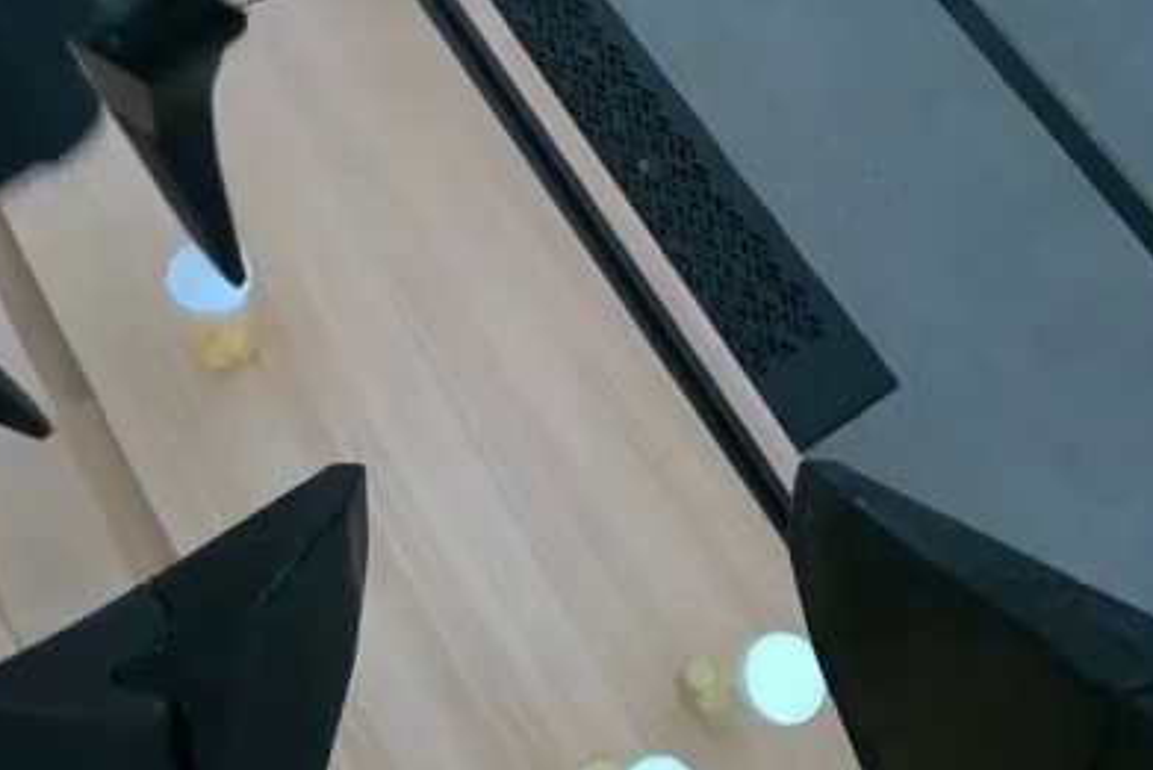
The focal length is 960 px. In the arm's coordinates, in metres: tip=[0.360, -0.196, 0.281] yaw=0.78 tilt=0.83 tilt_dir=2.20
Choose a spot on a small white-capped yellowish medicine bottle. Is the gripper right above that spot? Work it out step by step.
Small white-capped yellowish medicine bottle: at (210, 323)
Spot straight below the gripper: (409, 713)
Error right in the picture: about -0.082 m
Error up in the picture: about 0.137 m
Picture right, in the arm's axes = (cos(yaw), sin(yaw)) = (cos(0.78), sin(0.78)) = (0.711, 0.703)
Picture up, in the arm's axes = (-sin(yaw), cos(yaw)) = (-0.703, 0.711)
Move = error right * picture right + error up * picture up = -0.082 * (0.711, 0.703) + 0.137 * (-0.703, 0.711) = (-0.155, 0.040) m
Goal = tip + move = (0.360, -0.196) + (-0.155, 0.040) = (0.205, -0.156) m
Length of the move = sqrt((-0.155)^2 + 0.040^2) = 0.160 m
Lined up (within 0.02 m)? 0.160 >= 0.02, so no
